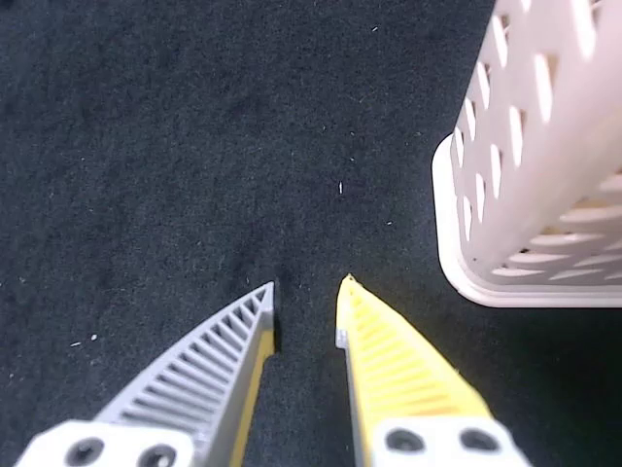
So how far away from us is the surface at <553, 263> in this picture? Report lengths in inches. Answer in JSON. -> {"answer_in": 4.5}
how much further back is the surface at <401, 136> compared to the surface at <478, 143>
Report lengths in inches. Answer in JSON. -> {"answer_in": 2.5}
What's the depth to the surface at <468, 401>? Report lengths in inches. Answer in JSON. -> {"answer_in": 3.6}
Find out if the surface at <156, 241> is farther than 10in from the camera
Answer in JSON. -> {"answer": false}
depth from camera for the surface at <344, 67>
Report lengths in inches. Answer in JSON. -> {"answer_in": 8.0}
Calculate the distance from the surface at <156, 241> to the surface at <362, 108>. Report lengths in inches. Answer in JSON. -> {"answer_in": 4.1}
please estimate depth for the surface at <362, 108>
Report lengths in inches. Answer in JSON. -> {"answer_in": 7.6}
